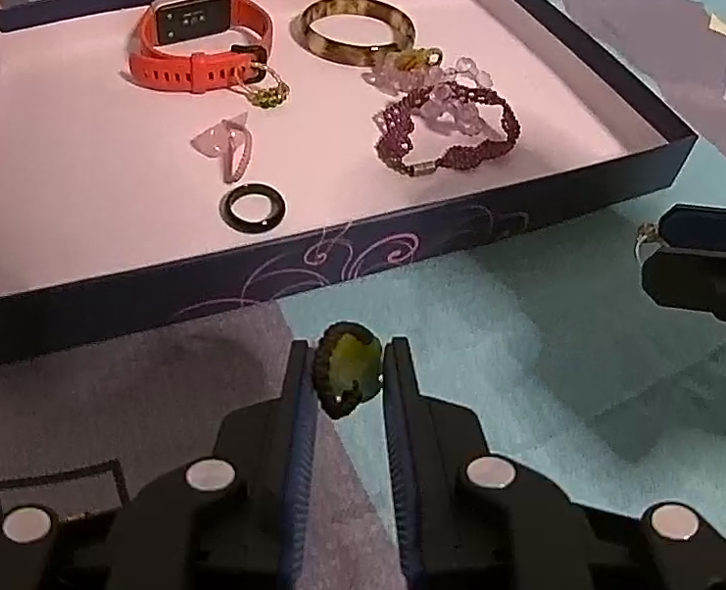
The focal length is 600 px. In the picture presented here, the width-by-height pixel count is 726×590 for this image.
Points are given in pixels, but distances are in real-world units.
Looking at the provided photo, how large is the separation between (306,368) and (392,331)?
0.268 feet

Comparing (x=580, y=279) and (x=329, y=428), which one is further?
(x=580, y=279)

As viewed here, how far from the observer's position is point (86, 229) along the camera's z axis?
20.0 cm

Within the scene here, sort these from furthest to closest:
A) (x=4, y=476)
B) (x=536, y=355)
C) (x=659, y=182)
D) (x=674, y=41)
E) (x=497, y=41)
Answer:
(x=674, y=41) → (x=497, y=41) → (x=659, y=182) → (x=536, y=355) → (x=4, y=476)

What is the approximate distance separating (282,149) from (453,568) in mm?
197

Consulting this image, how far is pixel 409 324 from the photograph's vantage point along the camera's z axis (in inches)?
7.85

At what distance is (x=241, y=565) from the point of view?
0.238 ft

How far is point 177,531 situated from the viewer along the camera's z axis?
2.84 inches

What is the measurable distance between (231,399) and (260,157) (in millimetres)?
105

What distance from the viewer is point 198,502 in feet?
0.255

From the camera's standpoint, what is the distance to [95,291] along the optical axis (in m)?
0.158

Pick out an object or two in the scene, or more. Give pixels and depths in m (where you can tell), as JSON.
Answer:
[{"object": "shallow navy box", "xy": [587, 200], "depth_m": 0.232}, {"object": "small yellow-green stone ring", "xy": [347, 370]}, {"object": "grey-and-teal cloth", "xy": [538, 358], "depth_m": 0.197}]

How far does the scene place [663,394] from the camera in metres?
0.192

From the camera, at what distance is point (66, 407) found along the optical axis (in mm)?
164

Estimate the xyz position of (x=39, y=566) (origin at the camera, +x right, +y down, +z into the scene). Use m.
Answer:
(-0.040, 0.036, 0.063)

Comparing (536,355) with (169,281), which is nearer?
(169,281)

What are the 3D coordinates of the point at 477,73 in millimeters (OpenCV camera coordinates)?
(54, -102, 263)

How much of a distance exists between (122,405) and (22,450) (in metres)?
0.035
